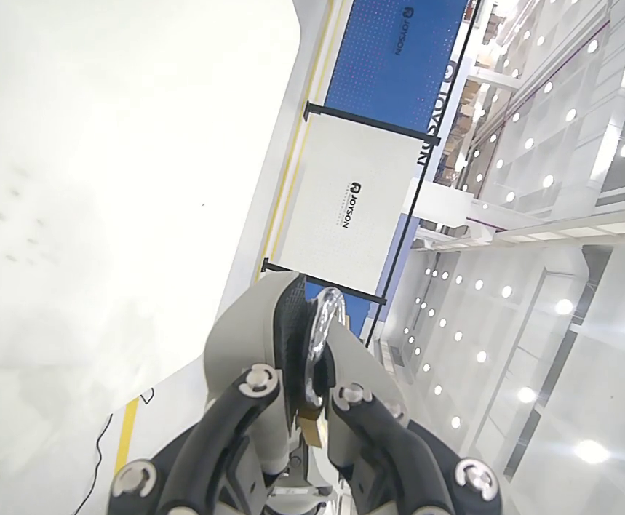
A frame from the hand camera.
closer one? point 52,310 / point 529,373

point 52,310

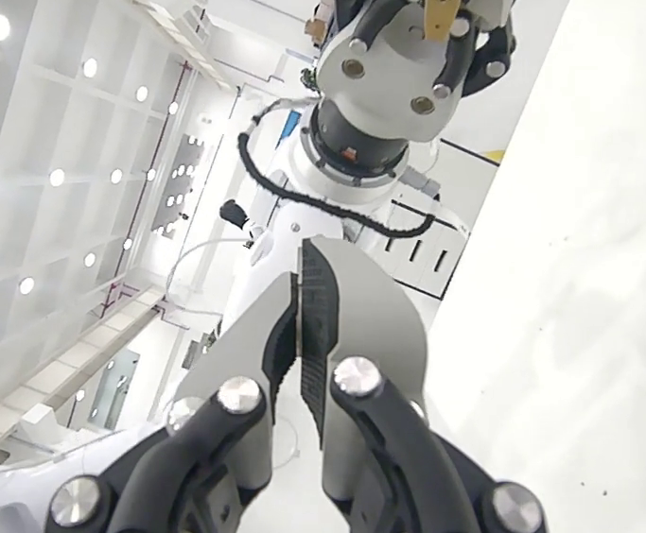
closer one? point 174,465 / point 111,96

point 174,465

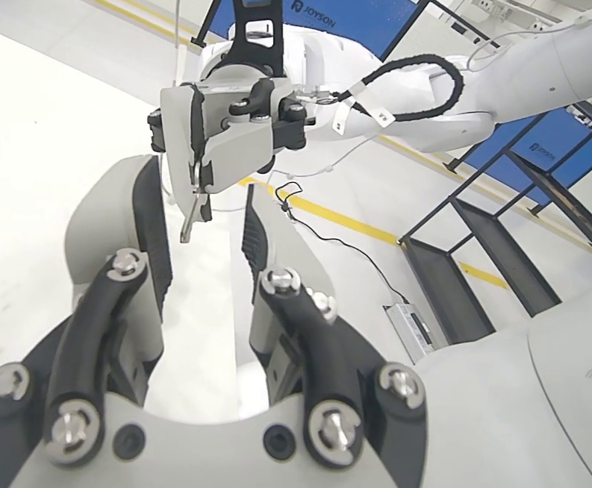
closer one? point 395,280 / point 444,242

point 395,280

